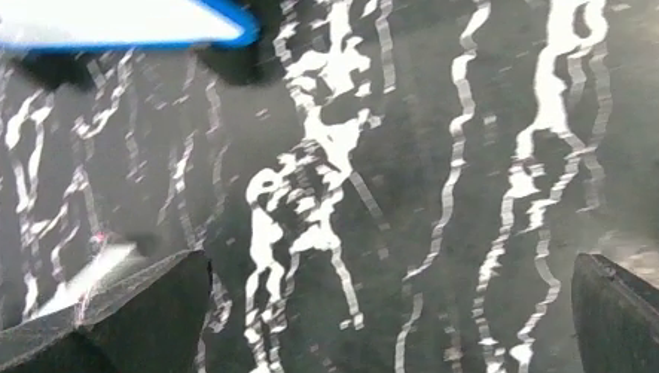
Camera distance of the spot at pixel (36, 122) in cm?
Answer: 43.6 centimetres
Please report the distance between the lens and the spot at pixel (439, 135). Report lengths in cm.
Answer: 26.6 centimetres
Is the spot at pixel (140, 315) less than 20 centimetres out from the lens?
Answer: Yes
